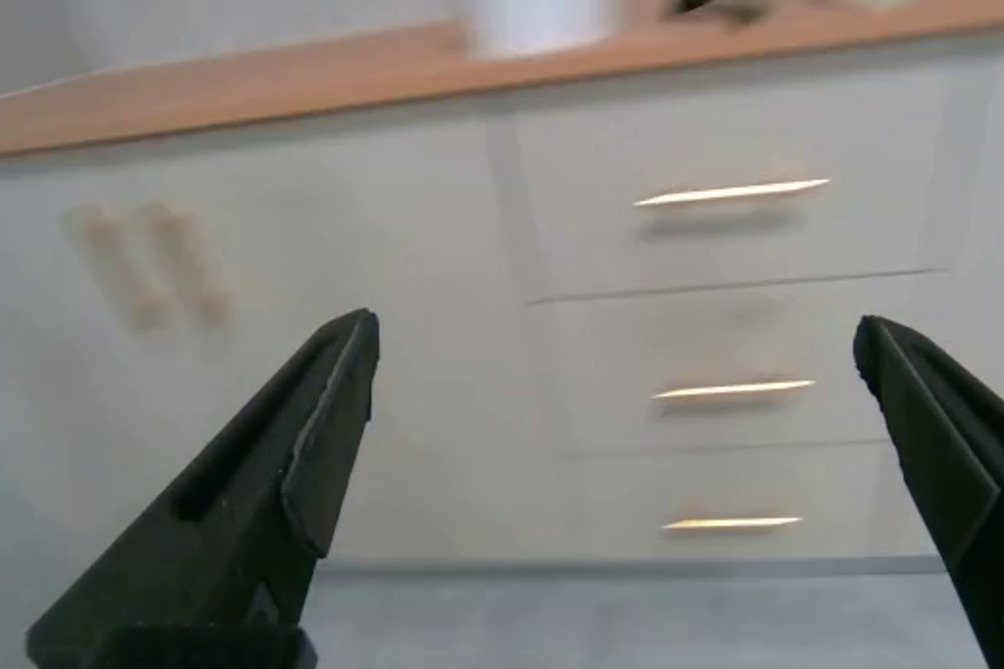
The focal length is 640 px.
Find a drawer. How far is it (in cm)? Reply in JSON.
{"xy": [825, 116], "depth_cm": 55.7}
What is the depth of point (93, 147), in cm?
62.1
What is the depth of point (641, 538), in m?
0.928
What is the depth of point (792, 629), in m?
0.867
